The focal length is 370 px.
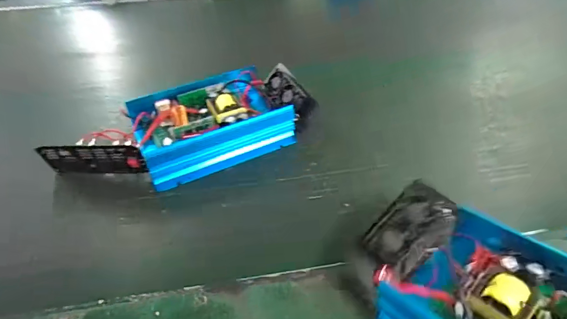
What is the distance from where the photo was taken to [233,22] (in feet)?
4.09

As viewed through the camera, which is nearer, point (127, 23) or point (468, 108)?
point (127, 23)

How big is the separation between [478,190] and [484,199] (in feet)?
0.22

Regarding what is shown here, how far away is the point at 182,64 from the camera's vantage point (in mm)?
1234

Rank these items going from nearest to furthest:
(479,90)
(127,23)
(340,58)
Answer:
(127,23) < (340,58) < (479,90)

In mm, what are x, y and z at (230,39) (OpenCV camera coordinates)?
(-184, -419, 1279)

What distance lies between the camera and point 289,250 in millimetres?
553

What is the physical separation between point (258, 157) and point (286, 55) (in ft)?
3.03

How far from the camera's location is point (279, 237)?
0.55 metres

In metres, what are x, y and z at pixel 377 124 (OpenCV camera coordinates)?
(0.454, -0.170, 1.779)

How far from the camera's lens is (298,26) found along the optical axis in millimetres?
1309

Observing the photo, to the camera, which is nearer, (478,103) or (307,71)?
(307,71)

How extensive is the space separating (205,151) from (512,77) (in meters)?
1.85

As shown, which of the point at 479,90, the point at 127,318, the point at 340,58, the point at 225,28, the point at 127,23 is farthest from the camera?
the point at 479,90

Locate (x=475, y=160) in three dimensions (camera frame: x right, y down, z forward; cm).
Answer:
(103.7, 0.6, 198.9)

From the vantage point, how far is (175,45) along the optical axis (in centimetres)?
118.8

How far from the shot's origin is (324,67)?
1.41 metres

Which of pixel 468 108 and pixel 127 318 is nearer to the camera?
pixel 127 318

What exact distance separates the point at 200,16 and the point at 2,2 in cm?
51.2

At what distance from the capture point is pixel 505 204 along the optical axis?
2054mm

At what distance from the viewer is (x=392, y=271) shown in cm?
36.5

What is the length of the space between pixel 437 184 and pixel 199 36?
4.846 ft

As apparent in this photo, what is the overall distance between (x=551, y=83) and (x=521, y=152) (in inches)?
15.75
